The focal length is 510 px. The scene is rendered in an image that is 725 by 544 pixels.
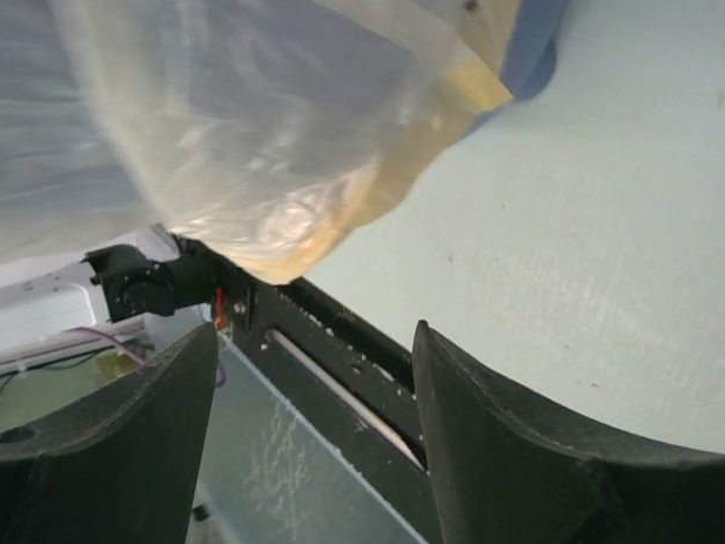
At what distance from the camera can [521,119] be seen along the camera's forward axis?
0.30m

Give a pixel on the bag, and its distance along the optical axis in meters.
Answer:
[205, 122], 0.131 meters

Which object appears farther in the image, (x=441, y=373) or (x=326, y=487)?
(x=326, y=487)

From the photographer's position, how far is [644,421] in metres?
0.28

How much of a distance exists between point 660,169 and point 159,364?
0.802 feet

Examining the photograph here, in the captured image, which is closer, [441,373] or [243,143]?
[441,373]

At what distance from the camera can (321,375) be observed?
1.640 feet

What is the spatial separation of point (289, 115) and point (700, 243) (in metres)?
0.20

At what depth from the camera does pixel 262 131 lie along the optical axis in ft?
0.47

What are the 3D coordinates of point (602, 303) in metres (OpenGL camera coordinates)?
(0.128, -0.017, -0.283)

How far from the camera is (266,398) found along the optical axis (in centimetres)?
59.9

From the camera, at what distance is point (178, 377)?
9.8 cm

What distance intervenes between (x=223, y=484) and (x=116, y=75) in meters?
0.76

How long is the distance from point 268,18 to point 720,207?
0.714 ft

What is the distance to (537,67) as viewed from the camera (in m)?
0.28

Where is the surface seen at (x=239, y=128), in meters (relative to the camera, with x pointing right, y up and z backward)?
(-0.034, 0.039, -0.137)

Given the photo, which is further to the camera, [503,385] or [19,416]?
[19,416]

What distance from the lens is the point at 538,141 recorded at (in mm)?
293
